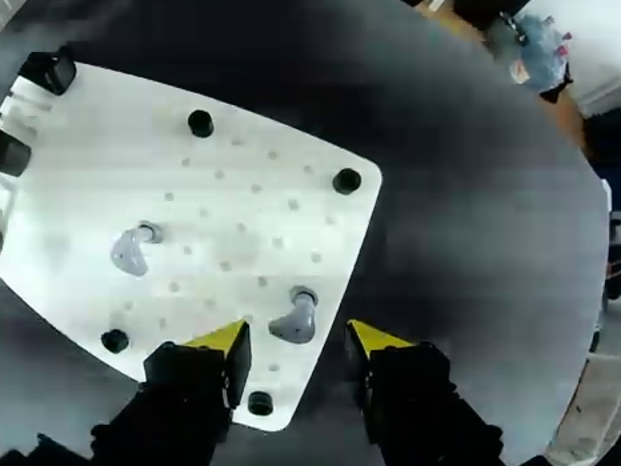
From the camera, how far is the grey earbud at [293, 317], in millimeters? 104 millimeters
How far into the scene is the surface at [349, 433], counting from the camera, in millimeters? 139 millimeters
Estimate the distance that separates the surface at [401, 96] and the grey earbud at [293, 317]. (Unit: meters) 0.154 meters
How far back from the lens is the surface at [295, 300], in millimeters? 126 millimeters
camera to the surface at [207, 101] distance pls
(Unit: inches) 5.4 inches
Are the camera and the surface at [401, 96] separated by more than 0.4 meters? no
